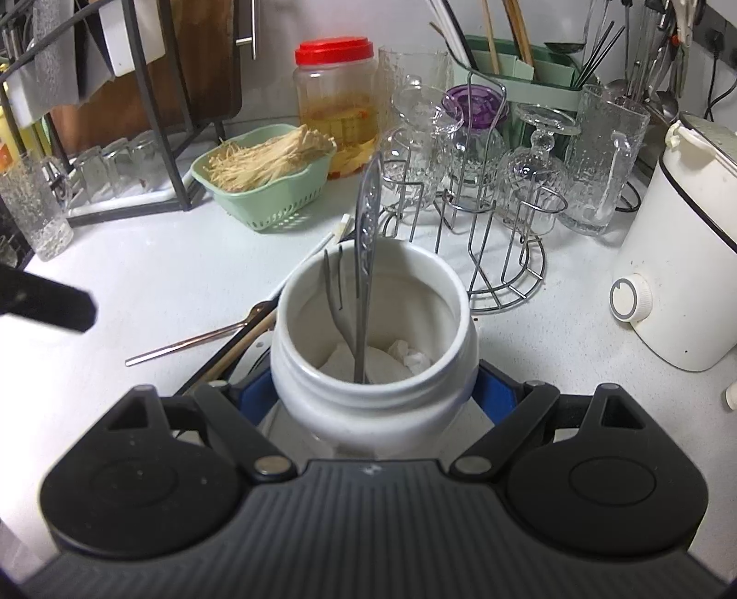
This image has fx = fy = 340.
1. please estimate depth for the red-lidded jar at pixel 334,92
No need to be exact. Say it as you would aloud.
thirty-three centimetres
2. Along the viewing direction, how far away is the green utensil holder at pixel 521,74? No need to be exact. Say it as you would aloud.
thirty centimetres
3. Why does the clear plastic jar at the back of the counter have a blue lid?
The lid of that jar is actually red, not blue.
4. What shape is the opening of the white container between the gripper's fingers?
The opening is round.
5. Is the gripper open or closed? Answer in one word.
Open
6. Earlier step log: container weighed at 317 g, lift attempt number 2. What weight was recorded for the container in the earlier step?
317 g
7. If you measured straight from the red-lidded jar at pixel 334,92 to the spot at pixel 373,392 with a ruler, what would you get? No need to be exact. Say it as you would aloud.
thirty-five centimetres
